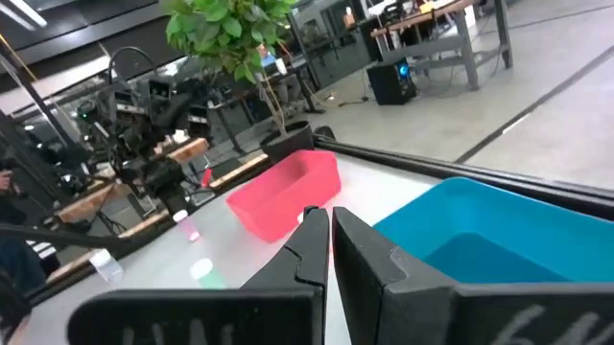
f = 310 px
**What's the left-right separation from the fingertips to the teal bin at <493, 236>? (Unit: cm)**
18.0 cm to the right

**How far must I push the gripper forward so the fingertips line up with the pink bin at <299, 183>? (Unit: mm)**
~356 mm

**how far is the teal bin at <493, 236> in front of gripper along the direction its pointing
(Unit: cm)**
~17.5 cm

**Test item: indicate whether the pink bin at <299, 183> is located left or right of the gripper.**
left

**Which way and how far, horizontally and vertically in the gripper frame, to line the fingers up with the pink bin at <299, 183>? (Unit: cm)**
2.1 cm to the left, 13.7 cm down

